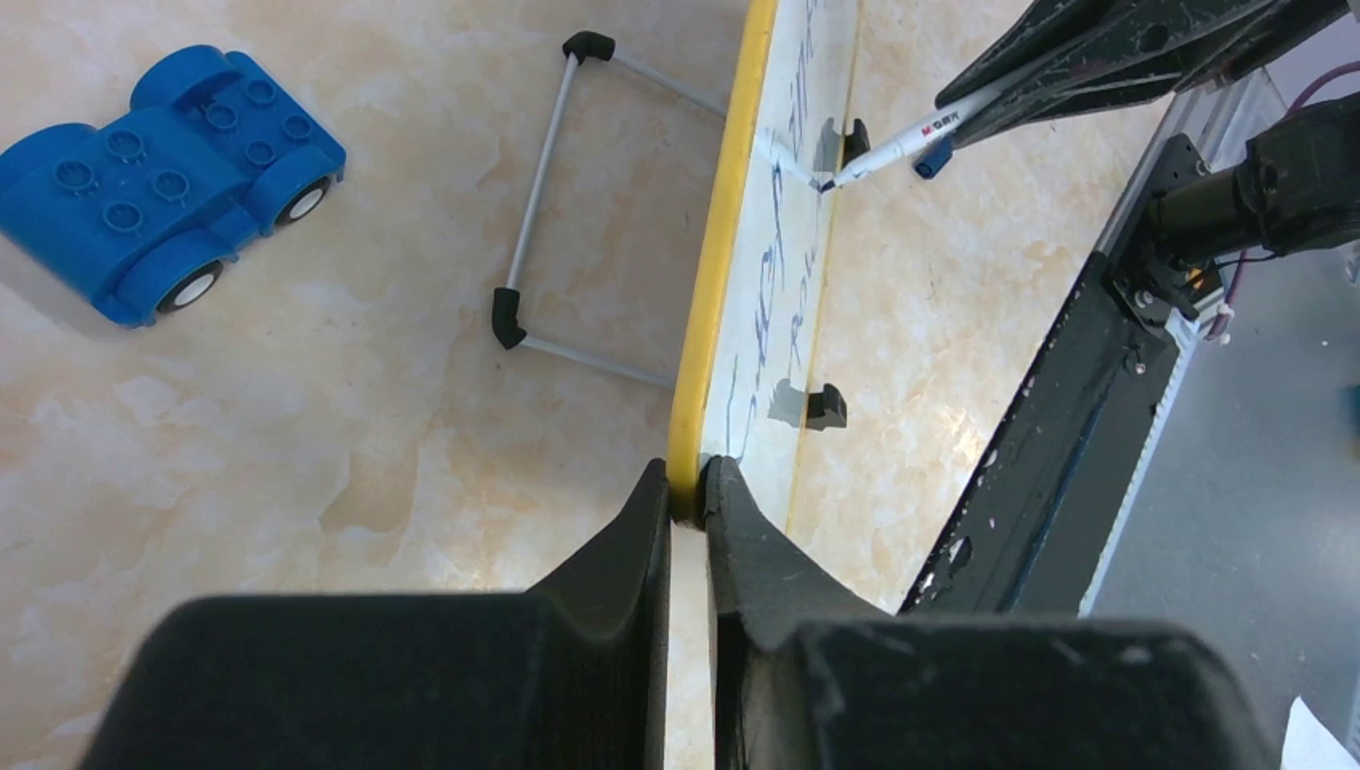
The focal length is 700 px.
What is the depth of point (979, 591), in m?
0.41
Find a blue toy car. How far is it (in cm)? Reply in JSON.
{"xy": [169, 169], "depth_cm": 21.4}
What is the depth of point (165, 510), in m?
0.23
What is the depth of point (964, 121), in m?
0.27
